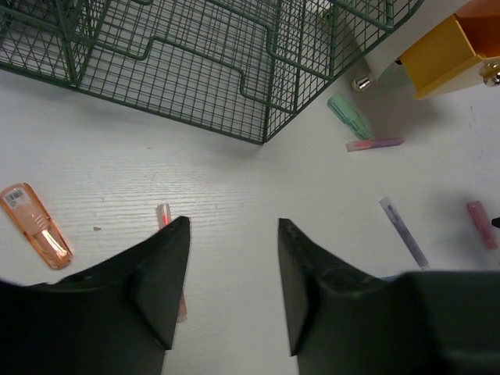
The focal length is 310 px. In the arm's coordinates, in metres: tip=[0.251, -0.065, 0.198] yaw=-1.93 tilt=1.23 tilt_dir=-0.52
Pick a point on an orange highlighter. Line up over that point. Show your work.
Orange highlighter: pixel (19, 201)
Spot straight below the gripper: (165, 259)
Gap right in the image ≈ -0.136 m
Gap up in the image ≈ 0.045 m
Image right, in the arm's axes = (cos(yaw), sin(yaw)) = (cos(-1.93), sin(-1.93)) = (-0.352, -0.936)
Image up, in the arm's axes = (-sin(yaw), cos(yaw)) = (0.936, -0.352)
Move = gap right × image right + gap up × image up = -0.136 × (-0.352, -0.936) + 0.045 × (0.936, -0.352) = (0.090, 0.111) m
Goal = tip + move = (0.251, -0.065) + (0.090, 0.111) = (0.341, 0.046) m
Distance to move = √(0.090² + 0.111²) = 0.143 m
Lined up before the move (within 0.02 m)? 0.143 ≥ 0.02, so no
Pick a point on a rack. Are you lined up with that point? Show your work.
Rack: pixel (169, 54)
Spot straight below the gripper: (165, 259)
Gap right in the image ≈ -0.018 m
Gap up in the image ≈ 0.250 m
Image right, in the arm's axes = (cos(yaw), sin(yaw)) = (cos(-1.93), sin(-1.93)) = (-0.352, -0.936)
Image up, in the arm's axes = (-sin(yaw), cos(yaw)) = (0.936, -0.352)
Move = gap right × image right + gap up × image up = -0.018 × (-0.352, -0.936) + 0.250 × (0.936, -0.352) = (0.240, -0.071) m
Goal = tip + move = (0.251, -0.065) + (0.240, -0.071) = (0.491, -0.136) m
Distance to move = √(0.240² + (-0.071)²) = 0.250 m
Lined up (within 0.02 m)? 0.250 ≥ 0.02, so no
